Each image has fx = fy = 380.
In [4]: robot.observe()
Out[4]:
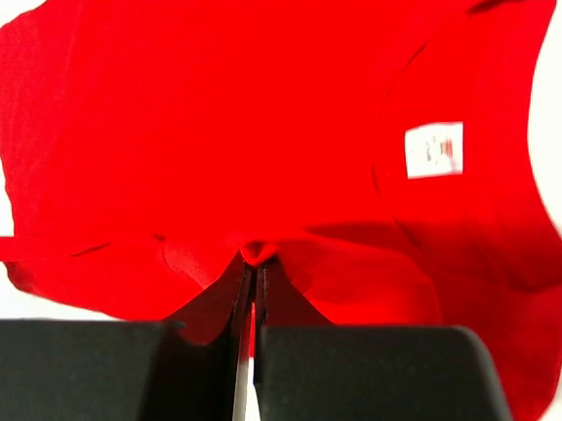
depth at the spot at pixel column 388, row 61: 0.218 m
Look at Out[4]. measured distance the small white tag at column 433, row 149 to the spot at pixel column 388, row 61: 0.057 m
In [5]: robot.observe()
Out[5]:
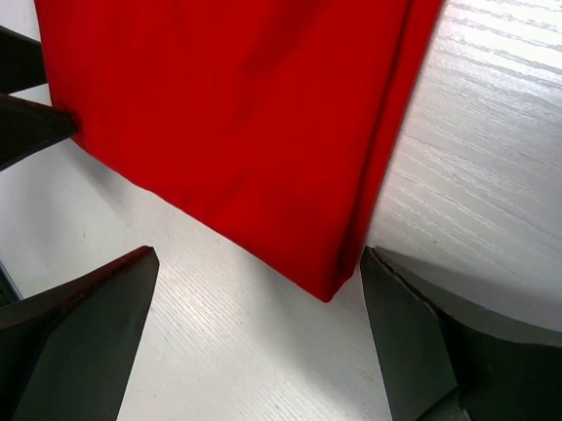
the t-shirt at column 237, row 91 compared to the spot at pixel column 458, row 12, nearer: The spot at pixel column 458, row 12
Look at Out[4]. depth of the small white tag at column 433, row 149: 0.212 m
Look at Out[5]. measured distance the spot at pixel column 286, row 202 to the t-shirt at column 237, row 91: 0.055 m
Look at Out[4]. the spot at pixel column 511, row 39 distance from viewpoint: 0.184 m
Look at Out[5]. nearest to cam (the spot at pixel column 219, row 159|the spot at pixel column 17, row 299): The spot at pixel column 219, row 159
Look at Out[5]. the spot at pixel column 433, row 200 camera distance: 0.130 m
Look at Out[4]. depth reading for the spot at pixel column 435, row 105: 0.208 m
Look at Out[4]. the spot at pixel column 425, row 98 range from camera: 0.210 m
